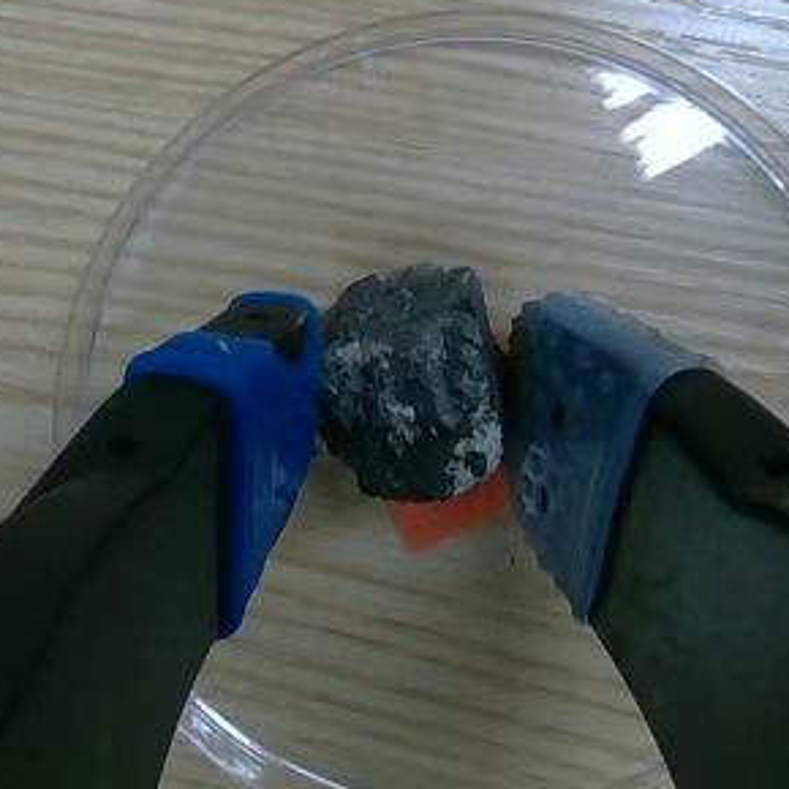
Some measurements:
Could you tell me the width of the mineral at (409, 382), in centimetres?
2.2 cm
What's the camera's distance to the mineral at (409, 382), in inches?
5.1 in
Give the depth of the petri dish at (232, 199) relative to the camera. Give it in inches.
5.2 in
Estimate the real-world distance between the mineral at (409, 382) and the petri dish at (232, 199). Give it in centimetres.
3.1 cm
